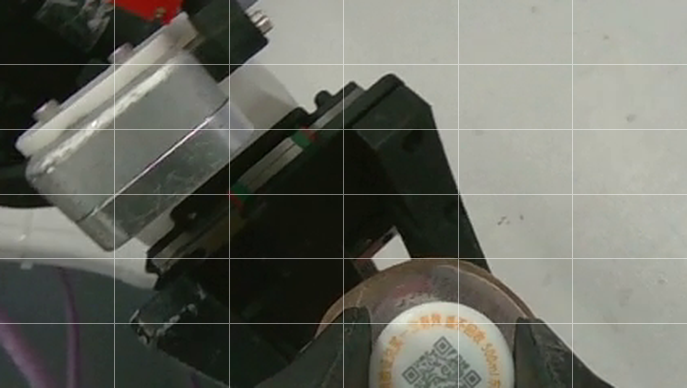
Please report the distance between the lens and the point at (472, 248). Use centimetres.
23.3 cm
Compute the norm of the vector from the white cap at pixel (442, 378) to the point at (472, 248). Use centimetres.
10.4 cm
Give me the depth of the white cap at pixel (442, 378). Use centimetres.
13.3 cm
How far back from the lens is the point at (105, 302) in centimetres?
72.3 cm
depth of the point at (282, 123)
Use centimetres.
21.2 cm
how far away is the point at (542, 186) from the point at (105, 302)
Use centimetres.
44.0 cm
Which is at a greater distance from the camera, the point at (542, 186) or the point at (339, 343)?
The point at (542, 186)
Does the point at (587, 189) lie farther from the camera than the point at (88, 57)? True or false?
True
